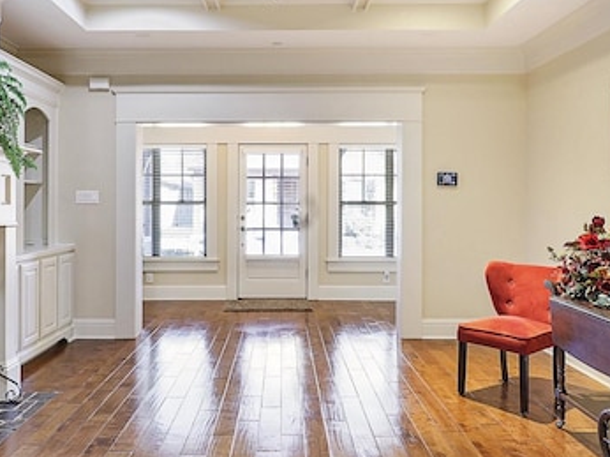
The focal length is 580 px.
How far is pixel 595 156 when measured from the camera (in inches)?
168

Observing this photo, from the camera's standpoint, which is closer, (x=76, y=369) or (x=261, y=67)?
(x=76, y=369)

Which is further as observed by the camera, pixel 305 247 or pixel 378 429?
pixel 305 247

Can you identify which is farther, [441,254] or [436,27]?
[441,254]

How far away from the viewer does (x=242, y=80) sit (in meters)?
5.27

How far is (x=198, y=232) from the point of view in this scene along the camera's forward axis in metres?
7.43

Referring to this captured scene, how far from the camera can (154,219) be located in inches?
291

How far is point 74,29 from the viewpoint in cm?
442

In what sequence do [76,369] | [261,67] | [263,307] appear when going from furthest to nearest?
[263,307]
[261,67]
[76,369]

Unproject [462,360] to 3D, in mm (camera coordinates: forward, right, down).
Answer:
(3834, 1004, 839)

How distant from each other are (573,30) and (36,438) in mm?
4544

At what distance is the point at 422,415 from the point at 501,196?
2.67m

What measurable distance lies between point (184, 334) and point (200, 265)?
1926 mm

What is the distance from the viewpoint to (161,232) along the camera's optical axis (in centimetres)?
741

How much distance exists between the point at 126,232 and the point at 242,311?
6.35ft

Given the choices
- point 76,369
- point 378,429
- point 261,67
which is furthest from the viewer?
point 261,67

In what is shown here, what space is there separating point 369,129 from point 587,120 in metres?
3.30

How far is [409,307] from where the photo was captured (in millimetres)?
5488

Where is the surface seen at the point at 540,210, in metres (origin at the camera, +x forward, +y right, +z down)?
(5.15, 2.03, -0.16)

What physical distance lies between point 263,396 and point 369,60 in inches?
123

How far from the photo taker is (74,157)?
5.21 metres

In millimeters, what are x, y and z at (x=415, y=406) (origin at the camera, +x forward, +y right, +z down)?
(3667, 668, 1083)

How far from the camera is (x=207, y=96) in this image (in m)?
5.24
